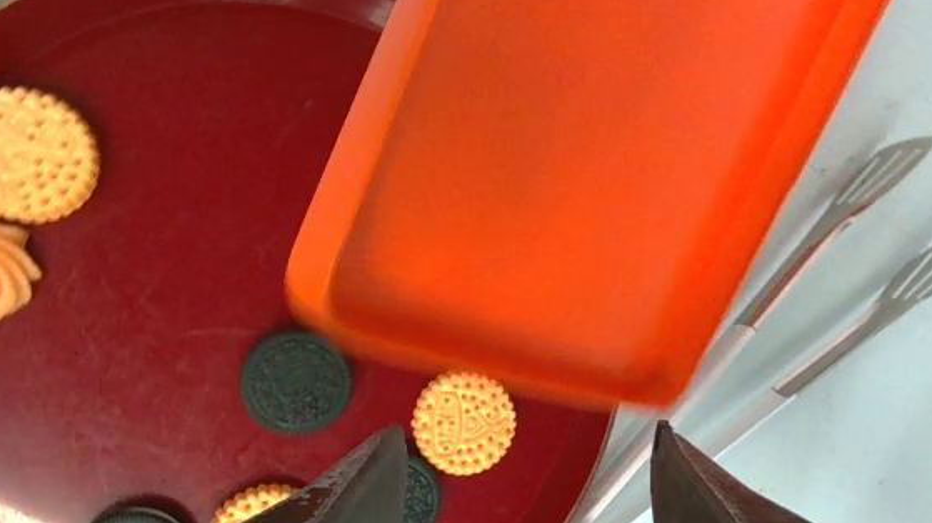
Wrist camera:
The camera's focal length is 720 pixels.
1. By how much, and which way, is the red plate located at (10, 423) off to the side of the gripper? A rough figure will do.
20cm left
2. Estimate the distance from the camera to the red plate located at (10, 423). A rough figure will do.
approximately 28cm
